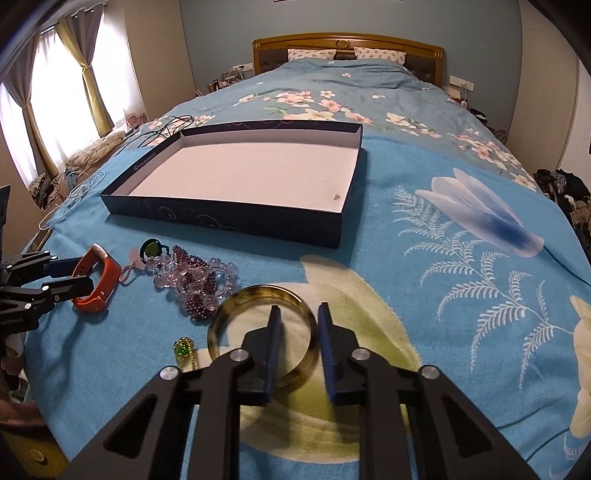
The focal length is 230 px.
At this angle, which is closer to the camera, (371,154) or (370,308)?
(370,308)

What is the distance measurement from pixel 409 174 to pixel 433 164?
5.5 cm

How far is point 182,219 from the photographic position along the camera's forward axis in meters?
0.189

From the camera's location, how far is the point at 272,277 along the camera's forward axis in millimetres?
147

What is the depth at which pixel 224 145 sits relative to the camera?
0.313 metres

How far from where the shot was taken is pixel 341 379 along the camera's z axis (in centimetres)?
6.5

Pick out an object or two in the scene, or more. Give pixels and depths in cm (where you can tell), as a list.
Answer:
- amber bangle [255,292]
- green-gold trinket [183,348]: 11.0 cm

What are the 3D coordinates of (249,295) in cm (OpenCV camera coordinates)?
(-2.8, 3.4, 13.7)

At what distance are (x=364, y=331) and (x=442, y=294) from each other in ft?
0.200

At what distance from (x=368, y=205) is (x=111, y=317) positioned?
0.235 metres

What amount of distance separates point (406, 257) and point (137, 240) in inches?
9.38

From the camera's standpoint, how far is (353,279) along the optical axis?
0.141 m

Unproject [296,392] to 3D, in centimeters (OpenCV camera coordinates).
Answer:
(0.0, 7.5, 9.6)

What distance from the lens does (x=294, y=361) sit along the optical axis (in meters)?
0.108

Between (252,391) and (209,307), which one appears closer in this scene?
(252,391)

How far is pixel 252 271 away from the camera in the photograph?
5.98 inches

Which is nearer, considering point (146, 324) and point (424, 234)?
point (146, 324)

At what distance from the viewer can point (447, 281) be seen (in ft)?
0.430
